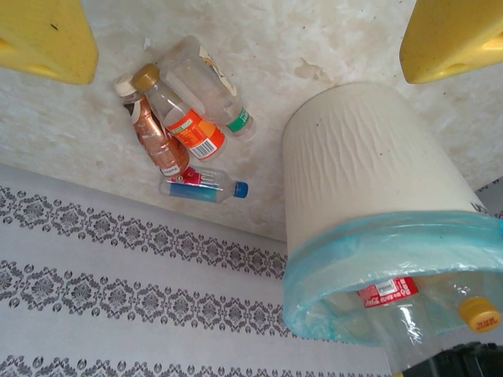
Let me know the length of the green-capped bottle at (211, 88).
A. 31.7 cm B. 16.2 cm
B
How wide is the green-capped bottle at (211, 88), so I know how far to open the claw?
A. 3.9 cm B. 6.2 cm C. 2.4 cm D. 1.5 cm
B
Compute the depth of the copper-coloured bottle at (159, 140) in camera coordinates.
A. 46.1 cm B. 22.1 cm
A
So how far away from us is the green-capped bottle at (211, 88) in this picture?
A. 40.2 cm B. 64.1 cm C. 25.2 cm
A
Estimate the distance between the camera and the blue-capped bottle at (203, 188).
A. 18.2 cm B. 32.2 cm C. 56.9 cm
C
